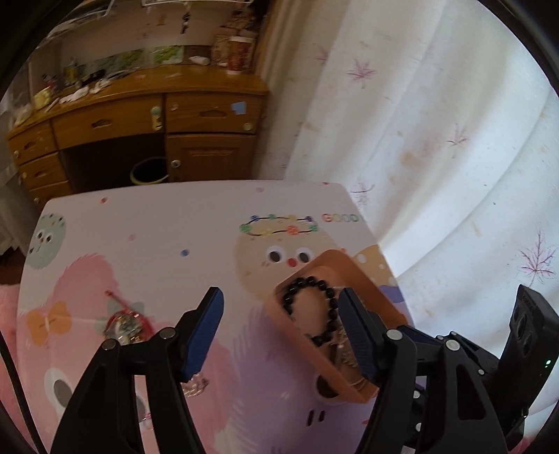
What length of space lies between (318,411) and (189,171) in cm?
85.4

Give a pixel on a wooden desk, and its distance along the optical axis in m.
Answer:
(174,115), 0.573 m

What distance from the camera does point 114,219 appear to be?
0.895ft

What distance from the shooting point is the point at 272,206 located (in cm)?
37.2

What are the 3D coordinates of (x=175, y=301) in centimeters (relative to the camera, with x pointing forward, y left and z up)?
(23.8, 12.7, -8.0)

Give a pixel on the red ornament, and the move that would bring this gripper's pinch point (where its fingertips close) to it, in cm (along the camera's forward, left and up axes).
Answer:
[123,323], offset (6.2, 18.4, -6.9)

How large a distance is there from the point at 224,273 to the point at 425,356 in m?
0.25

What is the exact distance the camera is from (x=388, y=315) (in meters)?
0.27

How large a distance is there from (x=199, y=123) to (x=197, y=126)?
12 mm

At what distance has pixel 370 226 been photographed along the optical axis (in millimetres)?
406

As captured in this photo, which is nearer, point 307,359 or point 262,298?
point 307,359

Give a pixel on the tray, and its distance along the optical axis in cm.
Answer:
(349, 266), 29.1 cm

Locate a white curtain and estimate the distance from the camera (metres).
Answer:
(436, 139), 0.226 metres

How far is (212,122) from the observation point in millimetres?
640

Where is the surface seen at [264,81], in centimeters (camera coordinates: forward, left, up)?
(67.0, 5.3, 60.0)

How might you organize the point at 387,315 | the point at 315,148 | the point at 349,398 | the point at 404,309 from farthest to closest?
the point at 315,148 > the point at 404,309 > the point at 387,315 > the point at 349,398

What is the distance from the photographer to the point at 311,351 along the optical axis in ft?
0.69

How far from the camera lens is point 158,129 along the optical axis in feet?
1.93

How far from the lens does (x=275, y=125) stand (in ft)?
2.01

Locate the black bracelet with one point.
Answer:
(311, 282)

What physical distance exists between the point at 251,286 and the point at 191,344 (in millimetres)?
206

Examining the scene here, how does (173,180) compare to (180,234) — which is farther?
(173,180)
